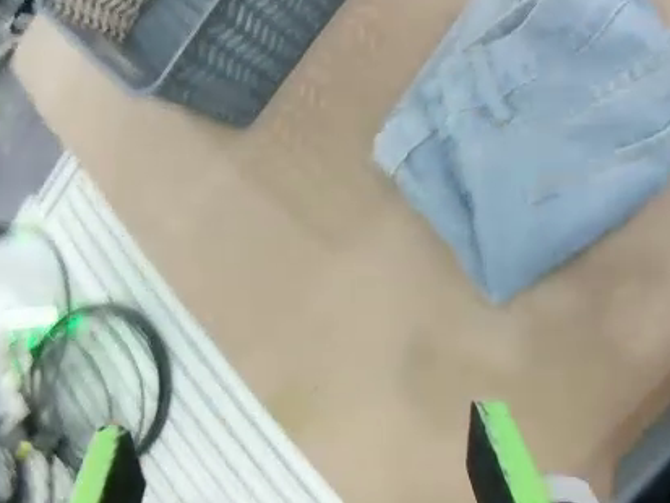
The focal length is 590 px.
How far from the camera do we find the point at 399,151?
1.331 feet

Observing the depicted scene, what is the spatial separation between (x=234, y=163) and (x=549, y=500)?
0.44 meters

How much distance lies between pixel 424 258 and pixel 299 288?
0.339 ft

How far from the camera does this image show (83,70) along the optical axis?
60.2cm

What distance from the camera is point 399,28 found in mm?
452

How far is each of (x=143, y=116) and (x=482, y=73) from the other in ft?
1.10

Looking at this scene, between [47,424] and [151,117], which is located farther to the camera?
[47,424]

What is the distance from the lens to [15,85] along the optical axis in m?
1.99

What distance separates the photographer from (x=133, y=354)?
0.70m

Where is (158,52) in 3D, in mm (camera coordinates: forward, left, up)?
(550, 176, 200)

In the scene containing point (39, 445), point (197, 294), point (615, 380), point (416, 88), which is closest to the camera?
point (615, 380)

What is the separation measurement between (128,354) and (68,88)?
0.33 metres

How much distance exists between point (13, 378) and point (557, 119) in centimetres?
74.7

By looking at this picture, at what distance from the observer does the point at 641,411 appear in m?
0.35

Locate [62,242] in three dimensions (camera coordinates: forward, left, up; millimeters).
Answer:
(782, 389, 15)

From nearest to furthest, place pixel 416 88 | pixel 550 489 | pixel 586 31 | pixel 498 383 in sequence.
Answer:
pixel 550 489 < pixel 586 31 < pixel 498 383 < pixel 416 88

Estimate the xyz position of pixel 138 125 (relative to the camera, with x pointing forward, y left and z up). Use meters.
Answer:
(0.554, 0.194, 0.126)

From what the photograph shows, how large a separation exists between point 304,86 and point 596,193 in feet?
0.84

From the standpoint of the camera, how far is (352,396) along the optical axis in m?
0.44

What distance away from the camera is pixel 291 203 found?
18.72 inches

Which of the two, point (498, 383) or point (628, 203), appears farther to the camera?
point (498, 383)

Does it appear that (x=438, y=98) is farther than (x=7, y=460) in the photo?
No

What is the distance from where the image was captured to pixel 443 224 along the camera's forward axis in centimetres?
39.5
